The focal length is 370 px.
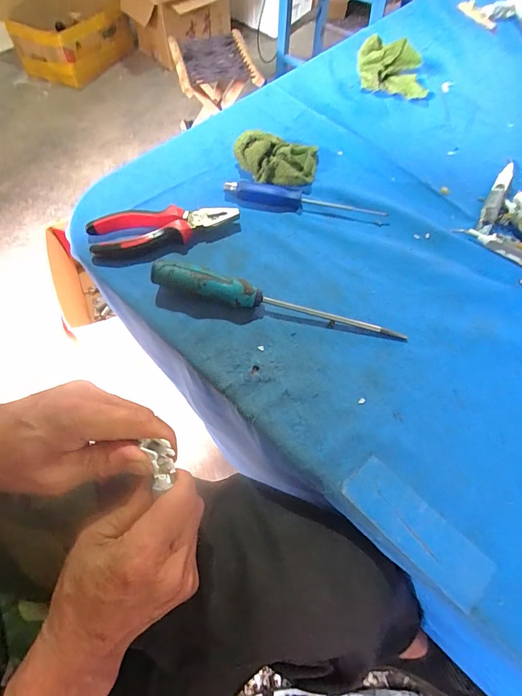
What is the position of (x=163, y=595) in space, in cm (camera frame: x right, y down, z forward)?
(-6.3, 15.8, 23.5)

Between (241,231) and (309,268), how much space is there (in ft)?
0.298

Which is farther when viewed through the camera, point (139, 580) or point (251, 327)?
point (251, 327)

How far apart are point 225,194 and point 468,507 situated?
40.0cm

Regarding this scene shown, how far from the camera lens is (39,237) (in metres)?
1.235

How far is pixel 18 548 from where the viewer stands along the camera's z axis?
11.15 inches

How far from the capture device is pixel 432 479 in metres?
0.297

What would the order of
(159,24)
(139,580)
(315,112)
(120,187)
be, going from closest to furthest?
(139,580) < (120,187) < (315,112) < (159,24)

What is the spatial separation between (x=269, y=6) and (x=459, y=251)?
77.90 inches

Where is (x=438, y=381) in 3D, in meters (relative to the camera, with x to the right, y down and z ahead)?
(0.162, 0.031, 0.336)

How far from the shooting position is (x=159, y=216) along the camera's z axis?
1.325 feet

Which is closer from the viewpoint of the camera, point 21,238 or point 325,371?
point 325,371

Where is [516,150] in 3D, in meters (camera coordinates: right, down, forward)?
(0.347, -0.269, 0.498)

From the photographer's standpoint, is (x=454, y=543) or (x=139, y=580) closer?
(x=139, y=580)

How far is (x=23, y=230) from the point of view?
125.1cm

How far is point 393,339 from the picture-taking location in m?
0.356

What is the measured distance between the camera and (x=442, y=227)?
42.4 cm

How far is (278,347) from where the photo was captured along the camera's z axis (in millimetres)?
350

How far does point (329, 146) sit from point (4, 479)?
19.85 inches

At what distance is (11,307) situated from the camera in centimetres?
122.5

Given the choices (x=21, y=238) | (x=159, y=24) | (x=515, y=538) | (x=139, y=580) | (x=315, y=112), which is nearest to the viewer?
(x=139, y=580)

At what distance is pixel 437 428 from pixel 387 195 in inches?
11.25

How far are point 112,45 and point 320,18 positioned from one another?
38.40 inches
